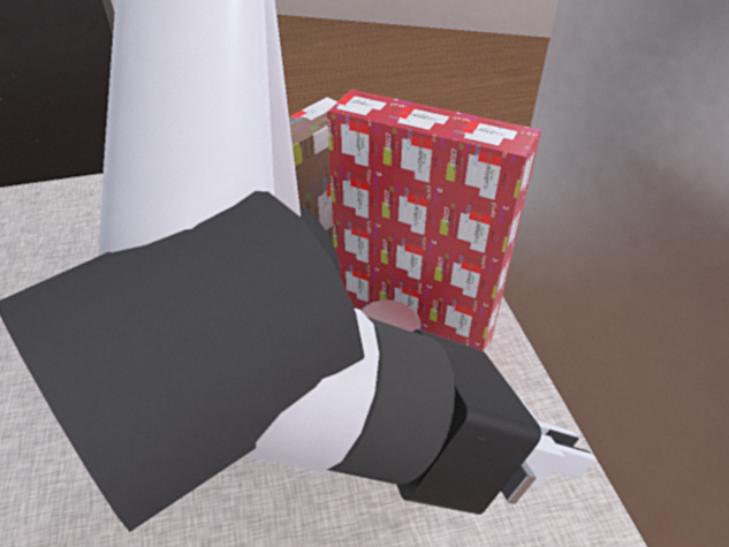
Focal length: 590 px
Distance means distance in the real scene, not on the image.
point column 447, row 118 to point column 380, row 314 straight line	22.4 cm
point column 74, row 395 to the box at column 427, row 209 straight line	48.3 cm
point column 431, row 294 to point column 381, row 308 straight line	6.6 cm
point column 517, row 311 to point column 328, row 434 straight line	129.2 cm
the box at column 427, row 209 z-depth	62.2 cm
nearest to cam (point column 74, row 395|point column 431, row 294)	Point column 74, row 395
